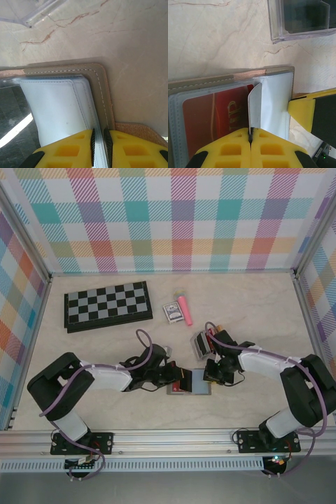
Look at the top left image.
### hmm, the dark glossy card at (6, 122)... left of my hand or right? Format: JSON
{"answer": "left"}

### how much further forward from the gripper tips to the dark glossy card at (6, 122)
Report lengths in centimetres. Format: JSON
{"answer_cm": 1.6}

